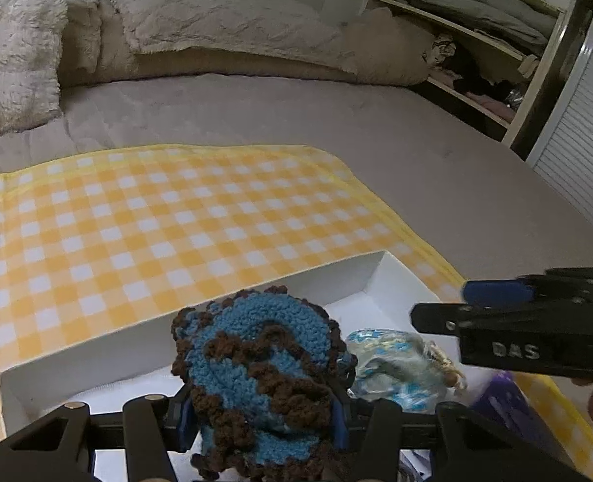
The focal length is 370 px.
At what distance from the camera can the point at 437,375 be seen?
0.768 feet

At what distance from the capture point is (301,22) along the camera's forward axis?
91.5 cm

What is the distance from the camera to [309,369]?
121 mm

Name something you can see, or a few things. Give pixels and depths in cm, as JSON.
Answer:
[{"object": "purple packet", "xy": [508, 405], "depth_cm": 19.9}, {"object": "open white box", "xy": [109, 354], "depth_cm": 18.9}]

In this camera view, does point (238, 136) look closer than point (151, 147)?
No

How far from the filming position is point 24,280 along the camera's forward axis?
0.244 metres

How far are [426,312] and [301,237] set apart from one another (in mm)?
219

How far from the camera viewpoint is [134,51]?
641mm

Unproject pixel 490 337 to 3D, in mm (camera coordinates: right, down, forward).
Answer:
(89, 40, 144)

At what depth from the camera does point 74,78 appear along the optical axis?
1.915ft

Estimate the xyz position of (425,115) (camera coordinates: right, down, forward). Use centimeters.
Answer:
(42.1, -41.7, 108.9)

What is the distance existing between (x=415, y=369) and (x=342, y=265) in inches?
4.24

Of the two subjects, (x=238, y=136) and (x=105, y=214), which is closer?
(x=105, y=214)

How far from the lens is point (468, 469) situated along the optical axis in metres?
0.059

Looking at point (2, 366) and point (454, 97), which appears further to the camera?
point (454, 97)

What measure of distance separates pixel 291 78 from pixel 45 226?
0.814 metres

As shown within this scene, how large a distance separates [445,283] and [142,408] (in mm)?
399

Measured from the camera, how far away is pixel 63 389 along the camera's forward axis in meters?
0.173
